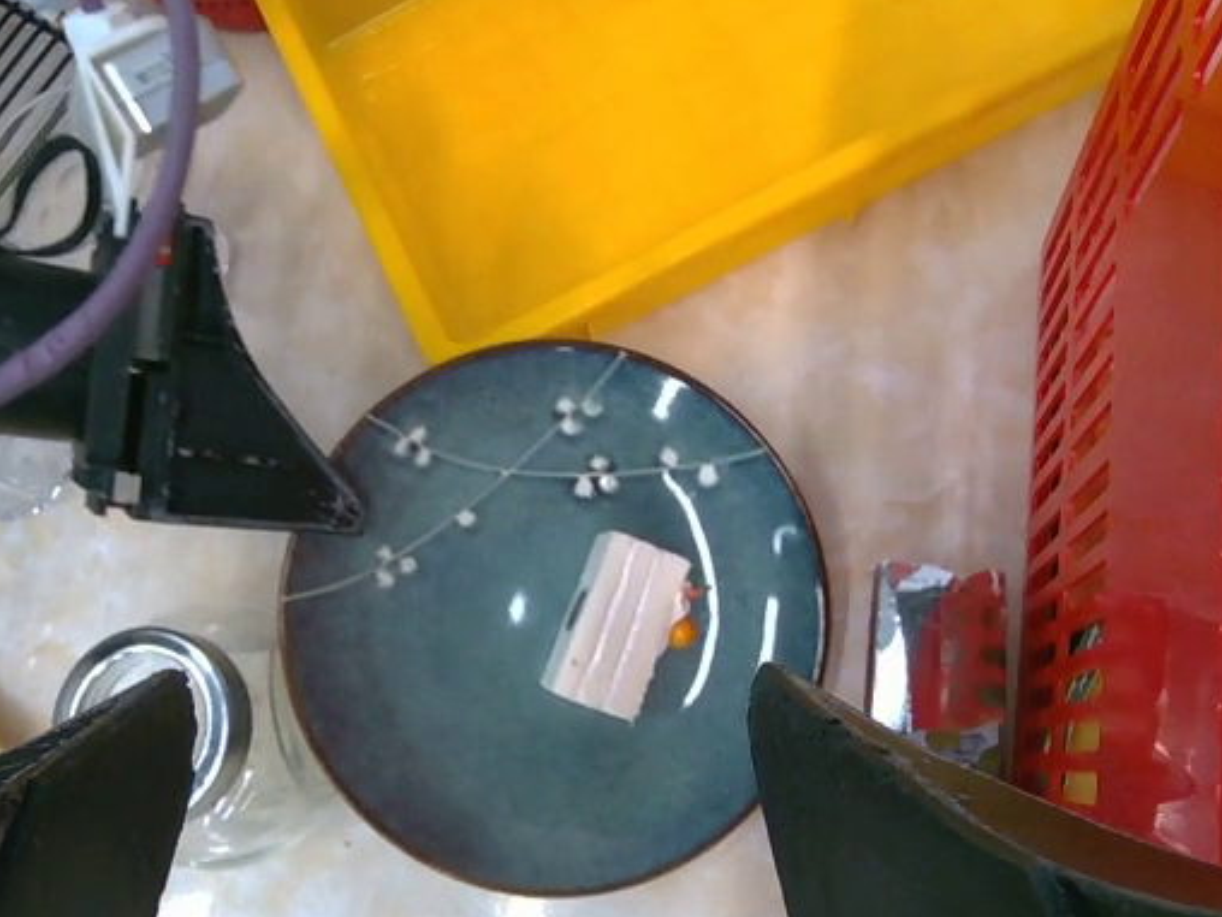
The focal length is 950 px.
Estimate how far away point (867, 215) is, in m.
0.414
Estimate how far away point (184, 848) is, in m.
0.413
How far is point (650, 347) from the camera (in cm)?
42.1
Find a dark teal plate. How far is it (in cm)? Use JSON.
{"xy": [426, 619], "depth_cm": 38.5}
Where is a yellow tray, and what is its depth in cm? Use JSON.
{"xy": [564, 150], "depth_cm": 44.9}
